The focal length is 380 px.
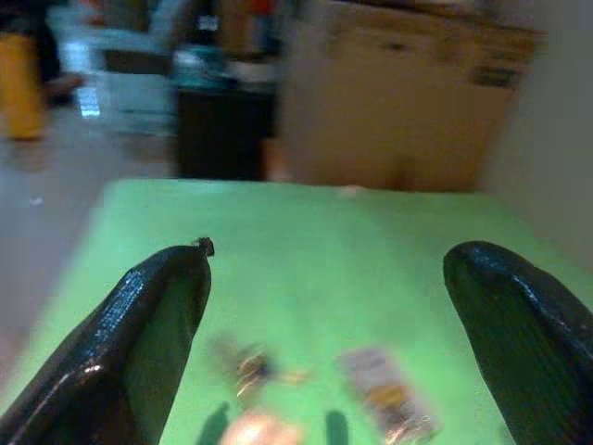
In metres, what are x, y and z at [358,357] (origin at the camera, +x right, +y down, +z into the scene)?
(0.052, 0.120, 0.336)

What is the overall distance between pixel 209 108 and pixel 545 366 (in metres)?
0.876

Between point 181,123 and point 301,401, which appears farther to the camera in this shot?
point 181,123

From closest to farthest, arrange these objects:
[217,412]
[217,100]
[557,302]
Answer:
1. [557,302]
2. [217,412]
3. [217,100]

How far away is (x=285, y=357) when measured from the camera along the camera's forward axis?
0.324 meters

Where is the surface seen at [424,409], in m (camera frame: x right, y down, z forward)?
(0.101, 0.150, 0.302)

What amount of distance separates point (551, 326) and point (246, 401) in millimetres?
264

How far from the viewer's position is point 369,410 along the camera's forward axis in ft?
0.970

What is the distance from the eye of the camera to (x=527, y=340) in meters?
0.069

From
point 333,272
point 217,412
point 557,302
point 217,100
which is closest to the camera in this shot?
point 557,302

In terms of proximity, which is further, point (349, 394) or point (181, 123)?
point (181, 123)

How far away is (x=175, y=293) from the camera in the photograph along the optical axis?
0.255 ft

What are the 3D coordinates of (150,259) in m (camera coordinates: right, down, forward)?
(-0.033, 0.008, 0.084)

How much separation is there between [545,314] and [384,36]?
55.8 centimetres

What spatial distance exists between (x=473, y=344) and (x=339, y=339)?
274mm

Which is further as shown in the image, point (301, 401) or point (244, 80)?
point (244, 80)

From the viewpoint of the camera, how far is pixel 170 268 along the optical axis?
0.080 metres

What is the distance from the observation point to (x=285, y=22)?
0.788m

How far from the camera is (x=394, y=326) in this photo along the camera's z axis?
0.372 m

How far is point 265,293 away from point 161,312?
12.64 inches

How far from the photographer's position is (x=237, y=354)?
1.041 ft

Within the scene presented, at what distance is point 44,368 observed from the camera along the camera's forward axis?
6.0 centimetres

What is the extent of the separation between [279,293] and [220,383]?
11.6 centimetres
